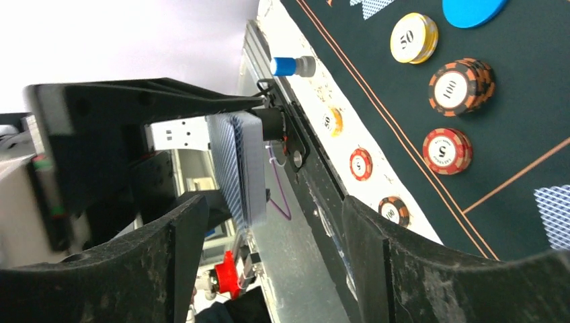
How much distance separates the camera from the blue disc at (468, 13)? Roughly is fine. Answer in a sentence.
I'd estimate 22cm.

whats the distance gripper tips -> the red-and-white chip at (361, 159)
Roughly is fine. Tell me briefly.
24cm.

